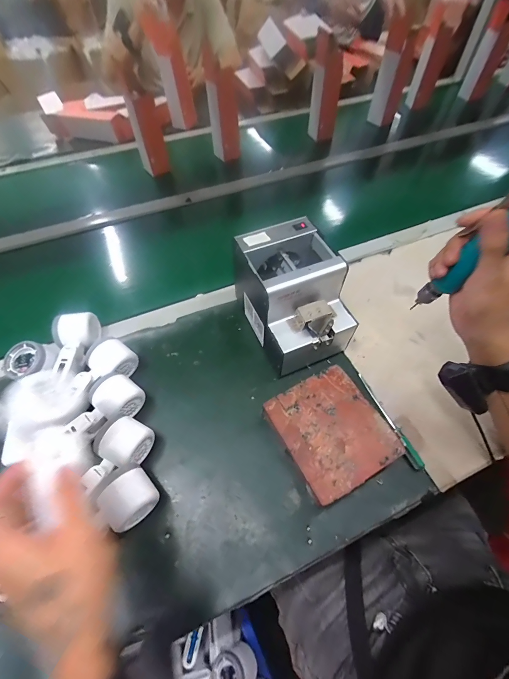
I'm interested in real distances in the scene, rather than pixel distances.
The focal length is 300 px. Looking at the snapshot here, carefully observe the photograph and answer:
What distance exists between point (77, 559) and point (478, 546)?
0.578 m

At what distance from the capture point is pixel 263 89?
107.3 centimetres

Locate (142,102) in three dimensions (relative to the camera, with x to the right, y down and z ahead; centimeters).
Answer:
(-26.1, -55.1, 69.7)

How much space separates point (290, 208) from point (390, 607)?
3.469 feet

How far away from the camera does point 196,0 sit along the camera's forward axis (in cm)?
112.9

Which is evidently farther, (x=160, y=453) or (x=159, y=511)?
(x=160, y=453)

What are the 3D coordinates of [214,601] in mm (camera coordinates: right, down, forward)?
(-44, 286, 327)

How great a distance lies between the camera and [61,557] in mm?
229

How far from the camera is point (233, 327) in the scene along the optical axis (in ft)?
1.739

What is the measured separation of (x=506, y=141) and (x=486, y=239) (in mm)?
1332

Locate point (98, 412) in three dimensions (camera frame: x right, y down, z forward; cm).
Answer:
(-21.4, 9.9, 40.9)

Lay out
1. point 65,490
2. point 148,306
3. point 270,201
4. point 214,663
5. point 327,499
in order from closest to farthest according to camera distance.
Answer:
1. point 65,490
2. point 327,499
3. point 214,663
4. point 270,201
5. point 148,306

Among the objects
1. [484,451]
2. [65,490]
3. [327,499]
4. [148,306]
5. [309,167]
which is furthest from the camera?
[148,306]

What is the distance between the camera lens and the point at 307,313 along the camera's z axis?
417 mm

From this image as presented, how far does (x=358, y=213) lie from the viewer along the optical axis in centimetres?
142.7

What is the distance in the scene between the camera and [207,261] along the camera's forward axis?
3.391 feet

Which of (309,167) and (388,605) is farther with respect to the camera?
(309,167)

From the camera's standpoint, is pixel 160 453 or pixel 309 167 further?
pixel 309 167

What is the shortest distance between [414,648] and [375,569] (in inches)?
3.65

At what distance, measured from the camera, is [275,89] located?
1.032 m

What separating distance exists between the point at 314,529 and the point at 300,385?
0.177 metres

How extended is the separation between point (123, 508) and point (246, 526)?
0.482ft

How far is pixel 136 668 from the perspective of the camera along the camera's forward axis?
23.1cm
